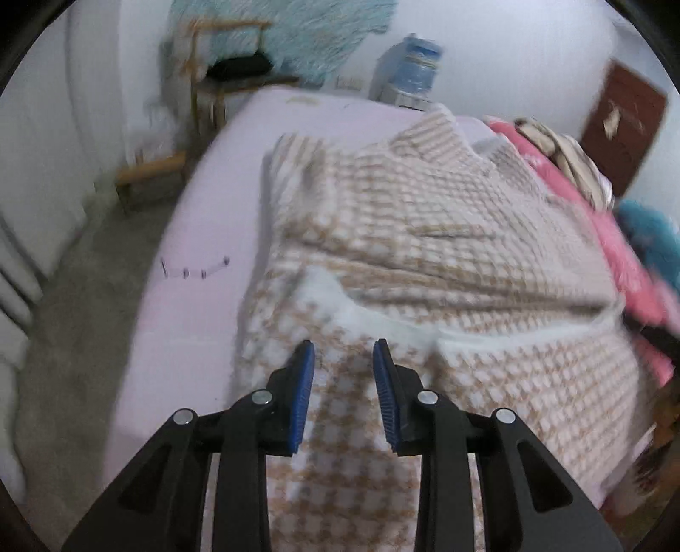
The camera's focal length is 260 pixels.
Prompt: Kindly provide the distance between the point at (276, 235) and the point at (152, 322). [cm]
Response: Around 9.7 centimetres, point to point.

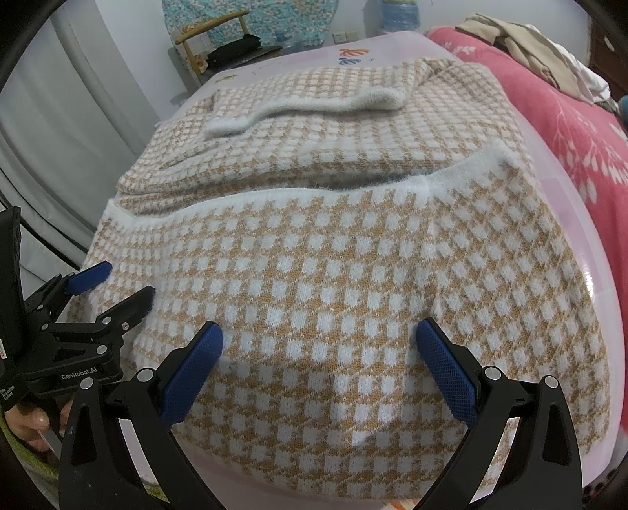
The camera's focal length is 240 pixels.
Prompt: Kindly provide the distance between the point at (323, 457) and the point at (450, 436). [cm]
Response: Around 5.7 centimetres, point to point.

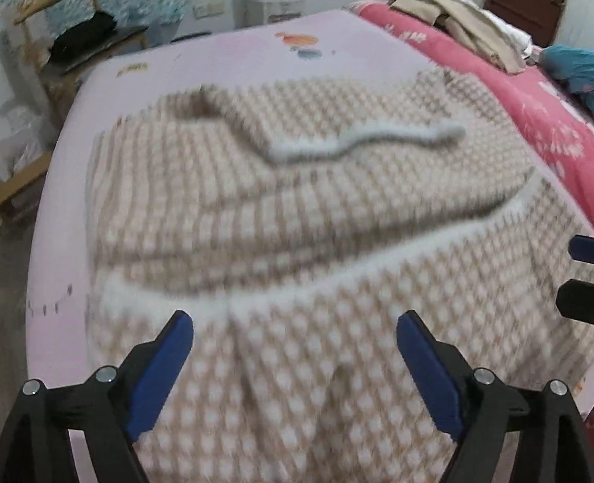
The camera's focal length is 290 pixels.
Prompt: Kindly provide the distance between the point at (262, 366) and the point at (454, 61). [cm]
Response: Around 53.1 centimetres, point to point.

